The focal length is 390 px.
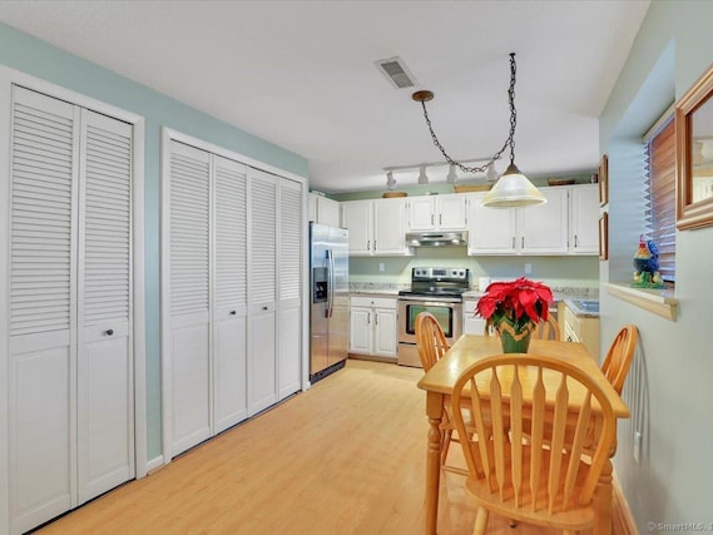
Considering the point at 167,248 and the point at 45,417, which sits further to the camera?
the point at 167,248

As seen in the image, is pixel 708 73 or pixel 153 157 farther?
pixel 153 157

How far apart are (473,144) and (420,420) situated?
246cm

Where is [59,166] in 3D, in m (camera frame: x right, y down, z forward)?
(-1.53, -0.52, 2.04)

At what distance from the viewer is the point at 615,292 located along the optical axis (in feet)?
7.21

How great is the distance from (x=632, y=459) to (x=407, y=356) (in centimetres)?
316

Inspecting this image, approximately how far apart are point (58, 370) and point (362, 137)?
8.72 ft

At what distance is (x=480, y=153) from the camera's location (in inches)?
151

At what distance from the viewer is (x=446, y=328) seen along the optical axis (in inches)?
189

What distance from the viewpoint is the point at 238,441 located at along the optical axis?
115 inches

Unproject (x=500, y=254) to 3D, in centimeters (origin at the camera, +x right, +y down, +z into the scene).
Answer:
(183, -16, 501)

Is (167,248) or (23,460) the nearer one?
(23,460)

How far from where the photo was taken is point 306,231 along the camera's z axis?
410cm

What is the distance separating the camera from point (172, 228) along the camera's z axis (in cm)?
265

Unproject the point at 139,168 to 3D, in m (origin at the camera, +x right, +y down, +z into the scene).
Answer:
(-1.33, -0.61, 2.43)

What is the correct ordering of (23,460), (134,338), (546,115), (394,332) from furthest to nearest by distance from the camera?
1. (394,332)
2. (546,115)
3. (134,338)
4. (23,460)

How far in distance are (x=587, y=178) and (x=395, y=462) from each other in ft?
13.3

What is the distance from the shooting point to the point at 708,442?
1.08m

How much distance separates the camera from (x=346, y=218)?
564cm

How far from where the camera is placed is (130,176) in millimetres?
2391

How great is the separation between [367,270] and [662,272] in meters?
4.08

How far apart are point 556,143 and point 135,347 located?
3.74m

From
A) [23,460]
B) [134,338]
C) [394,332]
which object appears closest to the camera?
[23,460]
